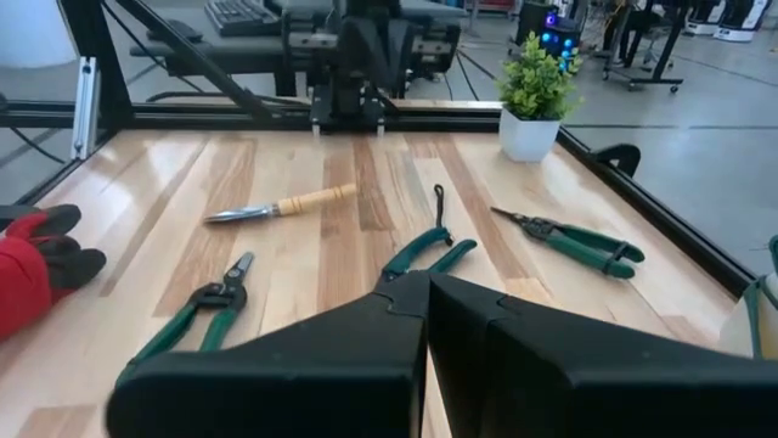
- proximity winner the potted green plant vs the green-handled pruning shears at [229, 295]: green-handled pruning shears
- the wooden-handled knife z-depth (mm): 448
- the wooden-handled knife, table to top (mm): 21
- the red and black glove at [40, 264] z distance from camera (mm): 298
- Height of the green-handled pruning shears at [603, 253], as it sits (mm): 17
